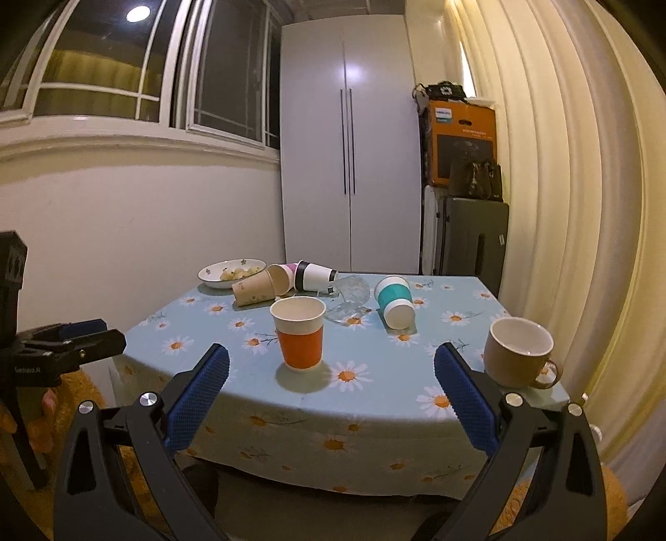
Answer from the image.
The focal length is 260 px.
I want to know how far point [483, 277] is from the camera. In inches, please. 48.0 in
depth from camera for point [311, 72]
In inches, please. 57.7 in
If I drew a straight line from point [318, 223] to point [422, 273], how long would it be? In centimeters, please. 84.9 cm
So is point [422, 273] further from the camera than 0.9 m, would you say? yes
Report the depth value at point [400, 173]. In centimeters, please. 161.4 cm
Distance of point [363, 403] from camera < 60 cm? yes
